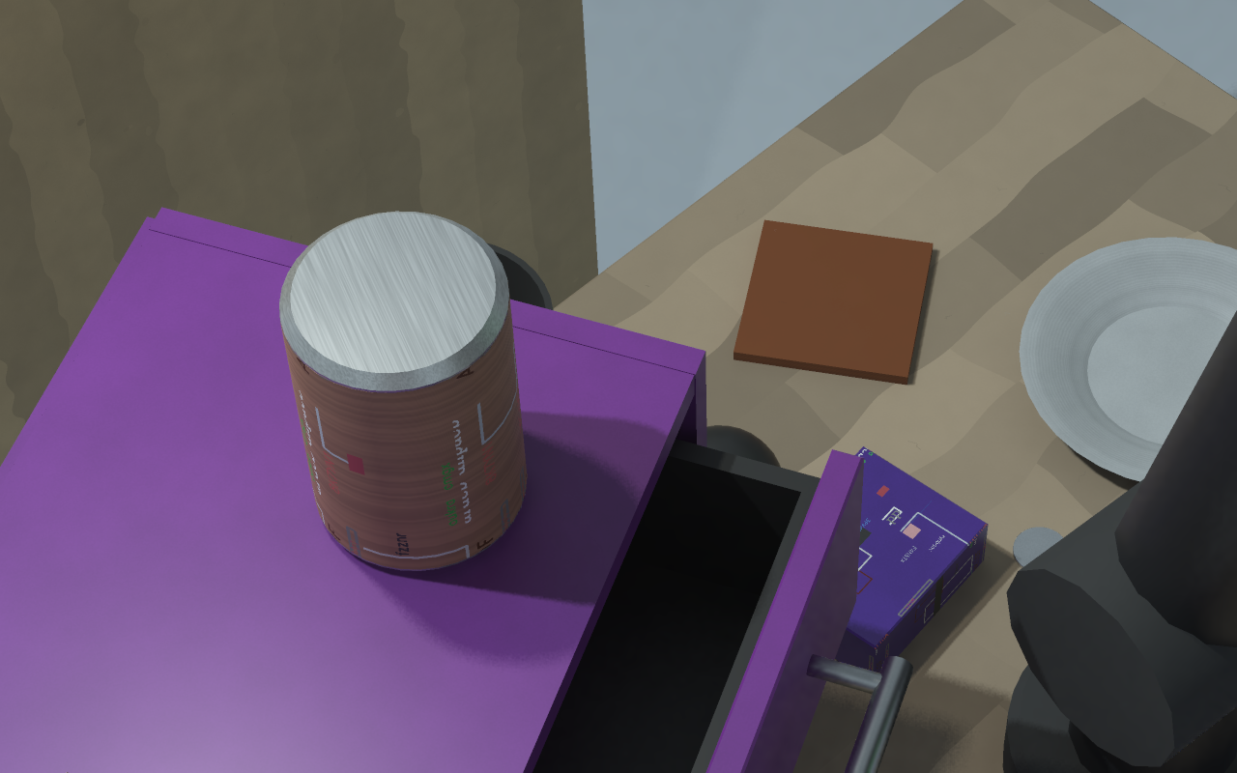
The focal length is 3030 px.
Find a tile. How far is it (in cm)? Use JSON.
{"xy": [834, 301], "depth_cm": 138.8}
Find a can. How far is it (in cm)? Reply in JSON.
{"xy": [406, 388], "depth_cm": 95.0}
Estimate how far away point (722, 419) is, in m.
1.356
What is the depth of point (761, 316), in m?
1.384
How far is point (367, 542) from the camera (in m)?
1.024
